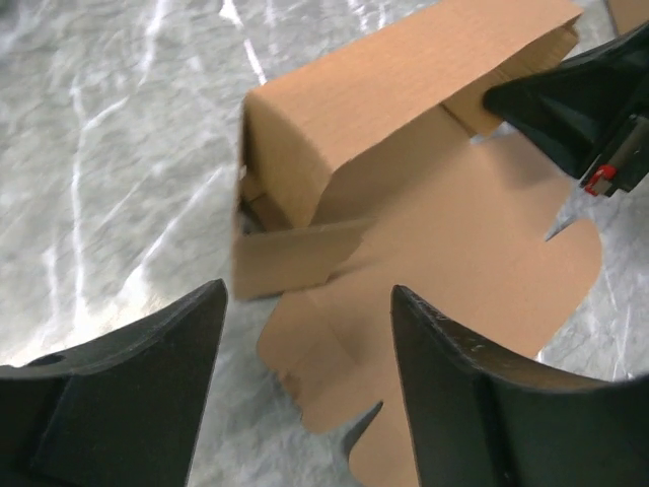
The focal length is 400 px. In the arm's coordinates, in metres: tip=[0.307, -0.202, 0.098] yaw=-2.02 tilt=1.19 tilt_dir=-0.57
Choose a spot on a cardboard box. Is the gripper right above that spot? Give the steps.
Cardboard box: at (366, 169)
Spot straight below the gripper: (272, 317)
Gap right in the picture ≈ 0.056 m
Gap up in the picture ≈ 0.097 m
Picture right, in the arm's axes = (cos(yaw), sin(yaw)) = (cos(-2.02), sin(-2.02)) = (-0.434, -0.901)
Picture up, in the arm's axes = (-sin(yaw), cos(yaw)) = (0.901, -0.434)
Move = gap right × picture right + gap up × picture up = 0.056 × (-0.434, -0.901) + 0.097 × (0.901, -0.434) = (0.063, -0.093) m
Goal = tip + move = (0.307, -0.202) + (0.063, -0.093) = (0.370, -0.295) m
Length of the move = √(0.063² + (-0.093)²) = 0.112 m
Lined up (within 0.02 m)? 0.112 ≥ 0.02, so no
